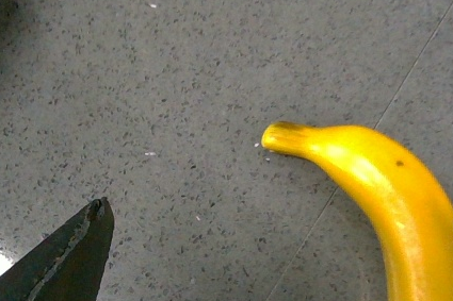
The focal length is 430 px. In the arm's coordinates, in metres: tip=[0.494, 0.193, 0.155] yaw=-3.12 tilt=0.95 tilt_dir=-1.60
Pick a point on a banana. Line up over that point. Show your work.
Banana: pixel (397, 215)
Spot straight below the gripper: (233, 259)
Gap right in the picture: about 0.076 m
Gap up in the picture: about 0.018 m
Picture right, in the arm's axes = (cos(yaw), sin(yaw)) = (cos(-3.12), sin(-3.12)) = (-1.000, -0.022)
Picture up, in the arm's axes = (-sin(yaw), cos(yaw)) = (0.022, -1.000)
Move = gap right * picture right + gap up * picture up = 0.076 * (-1.000, -0.022) + 0.018 * (0.022, -1.000) = (-0.076, -0.020) m
New position = tip + move = (0.494, 0.193) + (-0.076, -0.020) = (0.418, 0.173) m
Distance to move = sqrt((-0.076)^2 + (-0.020)^2) = 0.079 m
Lined up before moving (within 0.02 m)? 0.079 >= 0.02, so no
